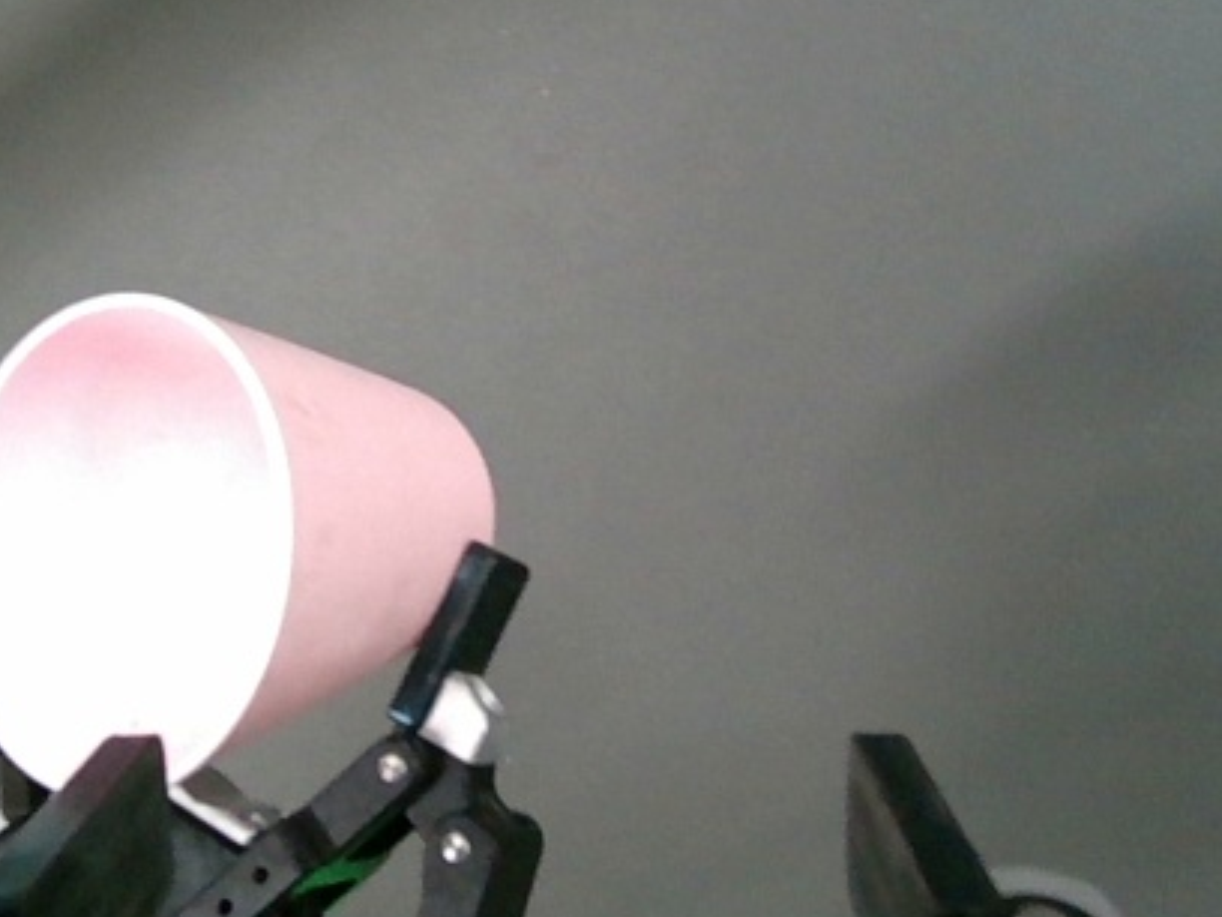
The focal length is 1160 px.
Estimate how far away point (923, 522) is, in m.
0.569
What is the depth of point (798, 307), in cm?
57.1
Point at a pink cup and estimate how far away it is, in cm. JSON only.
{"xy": [205, 519], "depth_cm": 22.3}
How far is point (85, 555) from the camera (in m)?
0.211
